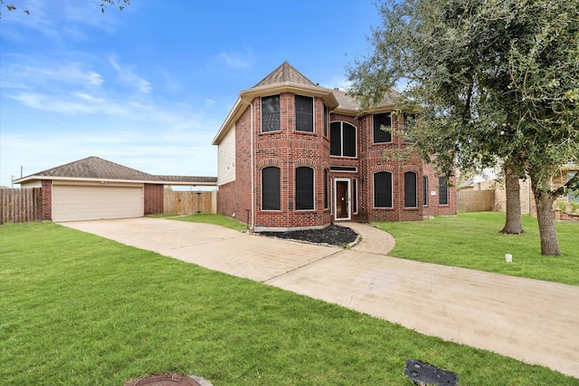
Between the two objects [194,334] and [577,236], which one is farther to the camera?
[577,236]

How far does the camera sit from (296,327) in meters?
2.93

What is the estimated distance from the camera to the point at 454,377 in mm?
2154

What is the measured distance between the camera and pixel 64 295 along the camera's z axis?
3.83 metres

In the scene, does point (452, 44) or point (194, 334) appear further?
point (452, 44)

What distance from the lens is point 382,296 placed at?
389cm

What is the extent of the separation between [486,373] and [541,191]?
5.95 m

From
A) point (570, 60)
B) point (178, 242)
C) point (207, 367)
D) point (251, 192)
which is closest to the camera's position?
point (207, 367)

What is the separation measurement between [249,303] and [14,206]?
1775 cm

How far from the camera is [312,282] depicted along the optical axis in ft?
14.9

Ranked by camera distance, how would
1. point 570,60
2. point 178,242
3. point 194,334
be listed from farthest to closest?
point 178,242
point 570,60
point 194,334

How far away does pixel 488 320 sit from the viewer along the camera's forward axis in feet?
10.4

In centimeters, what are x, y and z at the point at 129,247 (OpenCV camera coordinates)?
(-456, 156, 725)

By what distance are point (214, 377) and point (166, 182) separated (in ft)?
66.6

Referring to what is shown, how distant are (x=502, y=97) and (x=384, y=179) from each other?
320 inches

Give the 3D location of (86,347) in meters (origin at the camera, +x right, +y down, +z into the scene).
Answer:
(-2.02, 1.54, 2.53)

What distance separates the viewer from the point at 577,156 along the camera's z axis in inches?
182

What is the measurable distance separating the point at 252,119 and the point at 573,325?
33.9 ft

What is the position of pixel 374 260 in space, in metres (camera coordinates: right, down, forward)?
(2.00, 1.60, 6.02)

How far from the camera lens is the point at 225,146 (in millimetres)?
17641

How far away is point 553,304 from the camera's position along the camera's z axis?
3.57 meters

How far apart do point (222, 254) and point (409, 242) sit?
224 inches

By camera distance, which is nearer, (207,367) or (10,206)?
(207,367)
